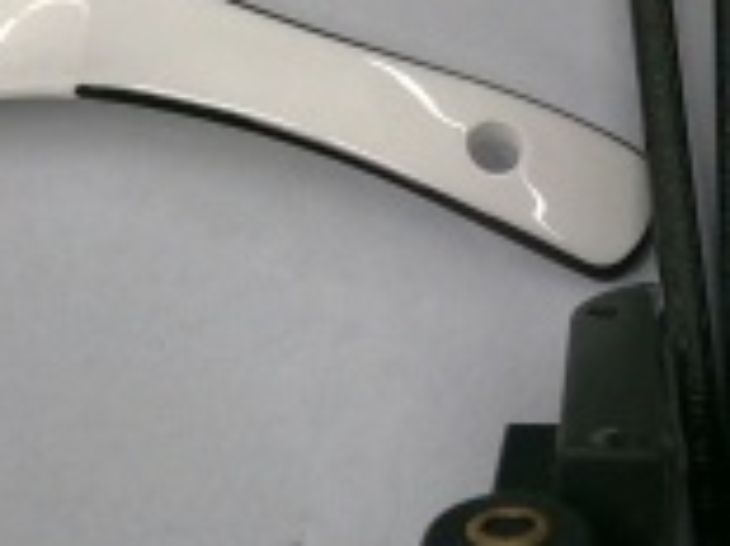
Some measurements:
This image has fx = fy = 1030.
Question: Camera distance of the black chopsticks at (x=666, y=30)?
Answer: Around 0.128 m.

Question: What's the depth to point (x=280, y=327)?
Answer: Around 0.129 m.

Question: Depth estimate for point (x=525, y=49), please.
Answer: Around 0.134 m.

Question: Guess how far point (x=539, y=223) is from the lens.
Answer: Around 0.120 m.

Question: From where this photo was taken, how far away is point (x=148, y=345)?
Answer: Around 0.132 m.

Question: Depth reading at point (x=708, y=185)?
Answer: Around 0.122 m.

